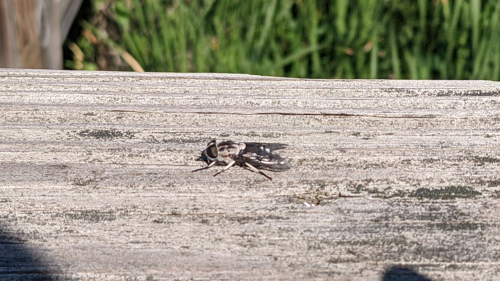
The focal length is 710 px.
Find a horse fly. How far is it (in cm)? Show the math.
Location: (244, 157)
Endpoints: (202, 154), (291, 165)
Apparent size = √((291 - 202)² + (165 - 154)²) = 90 px
True size ≈ 2.2 cm
Distance from the camera = focal length × true size / apparent size = 710 × 2.2 / 90 = 17.4 cm
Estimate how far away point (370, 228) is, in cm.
15.7
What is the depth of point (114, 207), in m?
0.159
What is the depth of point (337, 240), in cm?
15.6
